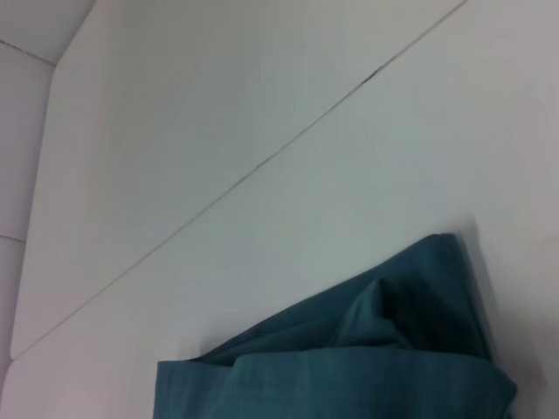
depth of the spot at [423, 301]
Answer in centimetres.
24 centimetres

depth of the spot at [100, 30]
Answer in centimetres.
93 centimetres

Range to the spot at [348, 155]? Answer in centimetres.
33 centimetres

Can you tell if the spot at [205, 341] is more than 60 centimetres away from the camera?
no

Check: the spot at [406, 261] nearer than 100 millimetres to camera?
no

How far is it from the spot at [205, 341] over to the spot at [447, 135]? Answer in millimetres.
235 millimetres

